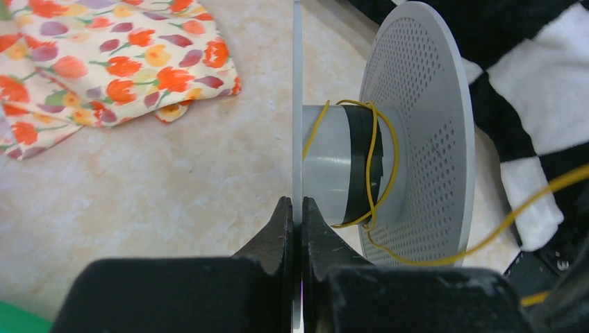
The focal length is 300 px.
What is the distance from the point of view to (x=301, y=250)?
8.5 centimetres

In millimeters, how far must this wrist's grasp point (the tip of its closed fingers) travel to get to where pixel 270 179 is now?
273

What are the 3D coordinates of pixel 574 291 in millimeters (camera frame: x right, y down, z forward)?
(74, 34, 80)

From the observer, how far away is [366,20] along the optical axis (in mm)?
531

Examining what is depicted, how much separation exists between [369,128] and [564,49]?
1.106 ft

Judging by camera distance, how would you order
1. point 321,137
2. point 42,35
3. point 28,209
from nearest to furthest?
1. point 321,137
2. point 42,35
3. point 28,209

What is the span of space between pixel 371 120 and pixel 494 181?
40.5 centimetres

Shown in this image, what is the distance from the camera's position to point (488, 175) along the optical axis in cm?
47.5

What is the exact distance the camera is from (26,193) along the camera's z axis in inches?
14.40

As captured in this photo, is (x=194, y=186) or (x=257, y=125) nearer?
(x=194, y=186)

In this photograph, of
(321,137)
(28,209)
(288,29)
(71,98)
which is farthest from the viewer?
(288,29)

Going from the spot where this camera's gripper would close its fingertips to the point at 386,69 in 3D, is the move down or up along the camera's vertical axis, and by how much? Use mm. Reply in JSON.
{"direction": "up", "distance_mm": 79}

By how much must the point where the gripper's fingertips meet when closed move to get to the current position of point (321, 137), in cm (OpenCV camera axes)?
(1.2, -3.6, 1.8)

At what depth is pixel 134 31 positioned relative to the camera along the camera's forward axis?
1.220 feet

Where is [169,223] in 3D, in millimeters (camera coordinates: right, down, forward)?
(-166, 73, 381)

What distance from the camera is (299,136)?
11.2 centimetres

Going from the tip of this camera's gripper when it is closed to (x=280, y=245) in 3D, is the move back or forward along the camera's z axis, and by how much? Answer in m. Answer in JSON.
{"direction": "back", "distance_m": 0.062}

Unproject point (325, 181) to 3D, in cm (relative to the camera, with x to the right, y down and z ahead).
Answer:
(1.4, 0.8, 16.6)

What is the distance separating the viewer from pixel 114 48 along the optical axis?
0.361m

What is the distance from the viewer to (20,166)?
374 millimetres

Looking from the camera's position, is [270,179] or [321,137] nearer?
[321,137]

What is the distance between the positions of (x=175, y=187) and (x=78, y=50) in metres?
0.193

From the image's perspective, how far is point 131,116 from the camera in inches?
14.87

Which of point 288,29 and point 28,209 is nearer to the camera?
point 28,209

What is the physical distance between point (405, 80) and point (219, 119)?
0.324m

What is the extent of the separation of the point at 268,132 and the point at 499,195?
37.3 centimetres

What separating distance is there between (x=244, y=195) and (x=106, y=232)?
0.174m
